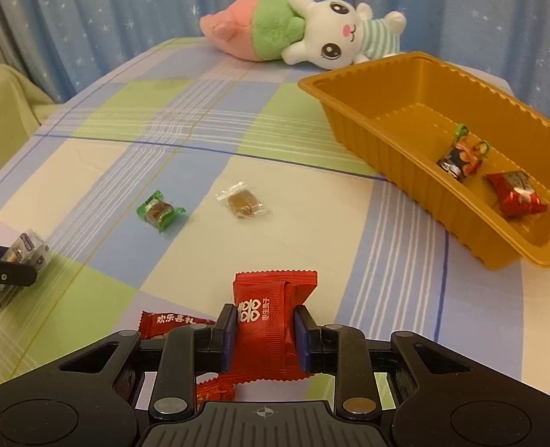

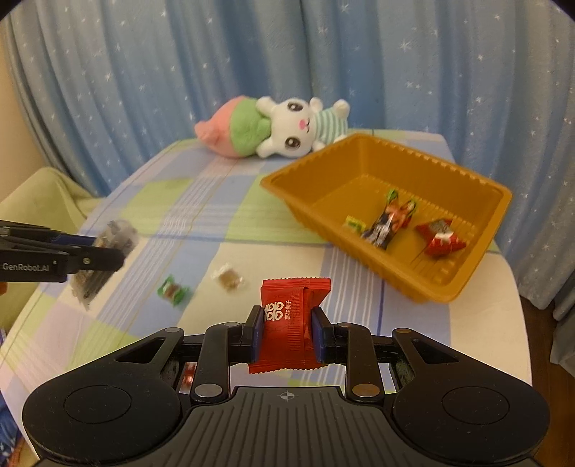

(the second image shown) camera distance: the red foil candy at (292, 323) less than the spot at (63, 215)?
Yes
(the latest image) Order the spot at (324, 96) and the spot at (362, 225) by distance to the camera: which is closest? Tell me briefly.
The spot at (362, 225) is the nearer one.
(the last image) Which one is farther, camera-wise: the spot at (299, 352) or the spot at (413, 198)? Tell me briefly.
The spot at (413, 198) is deeper.
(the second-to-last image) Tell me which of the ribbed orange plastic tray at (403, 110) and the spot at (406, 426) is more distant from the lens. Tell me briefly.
The ribbed orange plastic tray at (403, 110) lies farther out.
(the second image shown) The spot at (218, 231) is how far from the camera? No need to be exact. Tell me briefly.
Maybe 40 centimetres.
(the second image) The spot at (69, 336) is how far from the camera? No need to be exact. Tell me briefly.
Close to 29 centimetres.
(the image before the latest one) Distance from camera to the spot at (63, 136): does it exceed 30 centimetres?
Yes
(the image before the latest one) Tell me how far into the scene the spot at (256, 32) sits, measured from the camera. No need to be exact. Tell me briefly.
44 centimetres.
